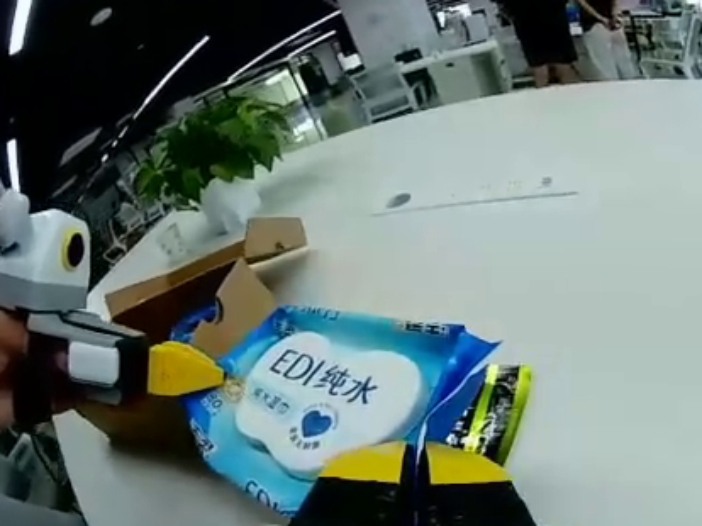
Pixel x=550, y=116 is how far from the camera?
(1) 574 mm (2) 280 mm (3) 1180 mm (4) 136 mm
1
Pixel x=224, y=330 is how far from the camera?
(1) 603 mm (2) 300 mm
2
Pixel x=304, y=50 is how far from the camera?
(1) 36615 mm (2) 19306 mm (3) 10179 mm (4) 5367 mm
4
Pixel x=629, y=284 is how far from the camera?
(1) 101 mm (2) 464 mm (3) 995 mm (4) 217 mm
4
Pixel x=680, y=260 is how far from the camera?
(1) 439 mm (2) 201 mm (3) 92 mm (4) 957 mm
2
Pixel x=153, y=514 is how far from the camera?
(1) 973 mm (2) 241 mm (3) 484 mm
2
